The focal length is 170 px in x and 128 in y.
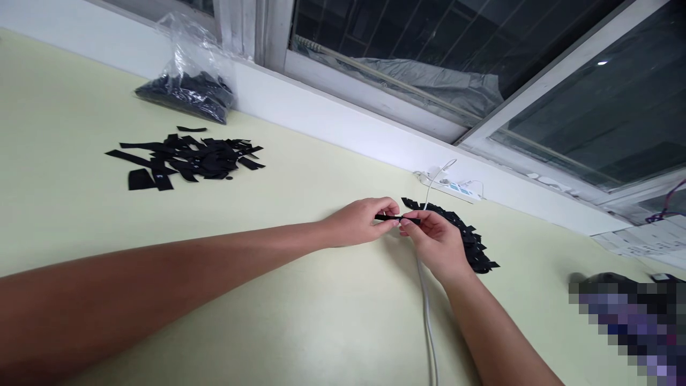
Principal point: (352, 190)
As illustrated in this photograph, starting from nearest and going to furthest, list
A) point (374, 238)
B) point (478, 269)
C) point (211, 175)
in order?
point (374, 238), point (211, 175), point (478, 269)

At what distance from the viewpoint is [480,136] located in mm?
560

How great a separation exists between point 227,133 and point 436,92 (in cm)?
74.8

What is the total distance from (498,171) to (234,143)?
0.857 m

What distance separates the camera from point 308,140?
50.4cm

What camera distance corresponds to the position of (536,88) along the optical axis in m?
0.419

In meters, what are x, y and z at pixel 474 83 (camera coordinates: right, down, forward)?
(0.432, -0.503, 0.606)

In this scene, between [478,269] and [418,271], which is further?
[478,269]

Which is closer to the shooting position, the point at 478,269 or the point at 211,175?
the point at 211,175

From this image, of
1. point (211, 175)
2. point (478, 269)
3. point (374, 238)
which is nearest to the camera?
point (374, 238)

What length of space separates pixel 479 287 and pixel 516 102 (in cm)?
59.2

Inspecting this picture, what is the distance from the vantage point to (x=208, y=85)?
1.285 ft

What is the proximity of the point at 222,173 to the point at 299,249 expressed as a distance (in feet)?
0.753

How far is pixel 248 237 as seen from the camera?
0.176 m

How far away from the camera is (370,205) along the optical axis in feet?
0.813

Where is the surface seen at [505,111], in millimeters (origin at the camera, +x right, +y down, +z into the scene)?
(424, -293, 476)

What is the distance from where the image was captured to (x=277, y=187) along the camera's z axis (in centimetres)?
32.1

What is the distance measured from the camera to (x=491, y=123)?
516 mm

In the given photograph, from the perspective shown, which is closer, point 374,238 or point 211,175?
point 374,238

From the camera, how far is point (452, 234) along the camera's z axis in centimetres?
23.9

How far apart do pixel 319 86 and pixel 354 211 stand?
547 mm

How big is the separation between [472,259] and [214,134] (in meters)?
0.649

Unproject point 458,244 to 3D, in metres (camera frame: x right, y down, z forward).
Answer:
(0.145, 0.097, 0.235)
